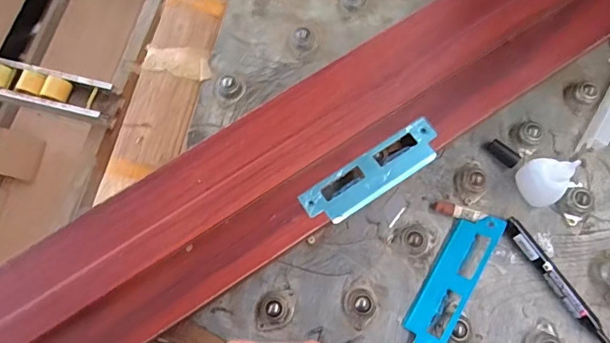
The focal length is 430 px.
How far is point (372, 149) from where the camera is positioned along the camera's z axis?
0.407m

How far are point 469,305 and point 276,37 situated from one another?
34.4 centimetres

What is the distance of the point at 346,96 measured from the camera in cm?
41.6

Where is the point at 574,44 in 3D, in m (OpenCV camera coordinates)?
(0.264, -0.124, 0.428)

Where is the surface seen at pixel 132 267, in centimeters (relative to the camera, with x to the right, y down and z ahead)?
(-14.9, 8.3, 37.7)

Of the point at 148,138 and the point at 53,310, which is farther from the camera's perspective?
the point at 148,138

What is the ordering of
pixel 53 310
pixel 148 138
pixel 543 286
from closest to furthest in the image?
pixel 53 310 < pixel 543 286 < pixel 148 138

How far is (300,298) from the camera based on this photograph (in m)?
0.412

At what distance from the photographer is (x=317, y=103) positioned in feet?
1.356

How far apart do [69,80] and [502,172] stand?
47.7 centimetres

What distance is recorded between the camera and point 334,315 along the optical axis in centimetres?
40.6

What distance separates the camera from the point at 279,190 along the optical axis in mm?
396

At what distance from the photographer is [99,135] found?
1.633ft

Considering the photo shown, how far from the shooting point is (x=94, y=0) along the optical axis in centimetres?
127.1

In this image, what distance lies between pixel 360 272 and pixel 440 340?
91mm

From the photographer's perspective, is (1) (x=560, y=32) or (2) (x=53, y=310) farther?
(1) (x=560, y=32)

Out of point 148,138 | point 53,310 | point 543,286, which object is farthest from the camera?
point 148,138

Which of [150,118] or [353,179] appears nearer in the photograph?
[353,179]

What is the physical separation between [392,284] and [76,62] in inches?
48.92

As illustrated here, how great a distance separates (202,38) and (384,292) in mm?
340

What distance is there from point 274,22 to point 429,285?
328mm

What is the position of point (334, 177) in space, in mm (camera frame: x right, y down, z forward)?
(27, 5, 402)

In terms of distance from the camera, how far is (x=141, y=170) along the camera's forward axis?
0.446 metres
